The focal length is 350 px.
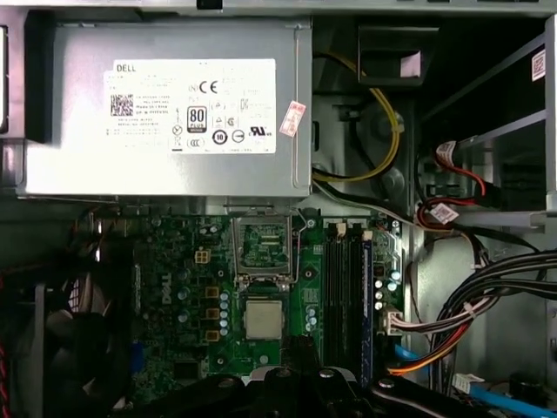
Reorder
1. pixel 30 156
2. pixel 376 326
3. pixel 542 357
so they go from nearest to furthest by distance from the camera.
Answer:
pixel 30 156, pixel 376 326, pixel 542 357

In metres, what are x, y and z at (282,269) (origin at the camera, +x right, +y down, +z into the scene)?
(0.003, 0.048, 0.294)

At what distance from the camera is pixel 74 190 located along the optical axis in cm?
15.4

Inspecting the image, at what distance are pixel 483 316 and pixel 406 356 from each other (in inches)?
4.11

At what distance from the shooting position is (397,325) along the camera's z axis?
267 mm

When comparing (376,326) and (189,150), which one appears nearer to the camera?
(189,150)

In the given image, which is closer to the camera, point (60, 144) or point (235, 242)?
point (60, 144)

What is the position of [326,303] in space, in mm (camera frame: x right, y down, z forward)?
(40, 76, 289)

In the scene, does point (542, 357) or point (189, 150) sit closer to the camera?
point (189, 150)

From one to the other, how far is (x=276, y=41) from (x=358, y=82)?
0.042 meters

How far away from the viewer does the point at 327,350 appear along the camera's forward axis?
0.958 ft

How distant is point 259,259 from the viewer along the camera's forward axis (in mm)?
295

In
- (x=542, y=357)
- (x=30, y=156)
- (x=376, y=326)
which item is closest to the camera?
(x=30, y=156)

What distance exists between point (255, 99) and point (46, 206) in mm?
130

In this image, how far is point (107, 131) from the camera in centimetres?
15.4

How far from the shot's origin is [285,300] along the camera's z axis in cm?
29.1

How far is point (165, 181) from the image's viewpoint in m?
0.155

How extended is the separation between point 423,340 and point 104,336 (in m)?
0.259

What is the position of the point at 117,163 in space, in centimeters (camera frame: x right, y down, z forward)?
(-7.2, -2.2, 15.4)

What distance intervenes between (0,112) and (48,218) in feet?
0.218

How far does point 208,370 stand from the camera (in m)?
0.294

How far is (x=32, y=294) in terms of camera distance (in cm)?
15.6

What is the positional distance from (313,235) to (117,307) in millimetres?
160
